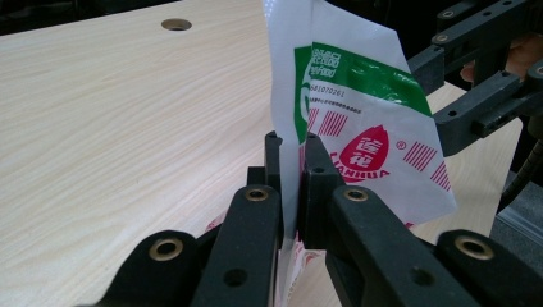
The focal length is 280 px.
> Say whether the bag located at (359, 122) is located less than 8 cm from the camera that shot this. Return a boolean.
false
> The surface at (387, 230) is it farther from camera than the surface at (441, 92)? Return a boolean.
false
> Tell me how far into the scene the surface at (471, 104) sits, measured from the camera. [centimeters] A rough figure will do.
11 cm
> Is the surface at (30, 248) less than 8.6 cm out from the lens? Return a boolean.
false
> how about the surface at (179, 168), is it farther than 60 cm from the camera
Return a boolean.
false
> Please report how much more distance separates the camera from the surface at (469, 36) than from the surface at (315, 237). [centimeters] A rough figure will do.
6 cm
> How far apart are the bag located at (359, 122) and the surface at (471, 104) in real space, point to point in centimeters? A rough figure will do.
4 cm
